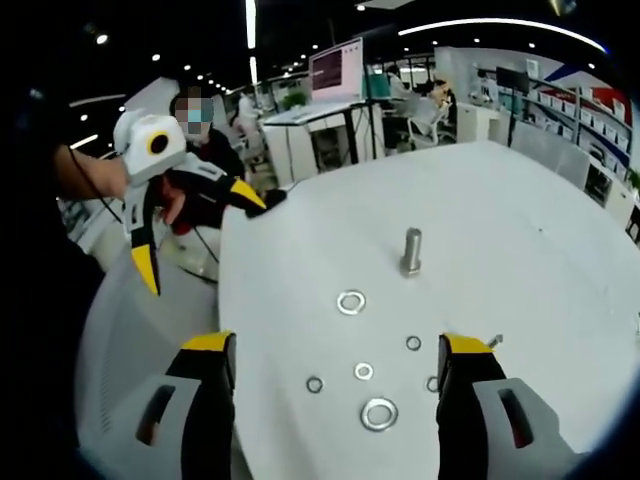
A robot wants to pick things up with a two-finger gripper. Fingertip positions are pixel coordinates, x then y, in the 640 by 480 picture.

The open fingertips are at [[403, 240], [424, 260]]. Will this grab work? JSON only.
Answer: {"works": true}

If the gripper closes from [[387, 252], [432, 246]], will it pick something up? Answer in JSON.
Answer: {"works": true}

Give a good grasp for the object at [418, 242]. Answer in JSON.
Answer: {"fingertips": [[397, 263], [428, 244]]}

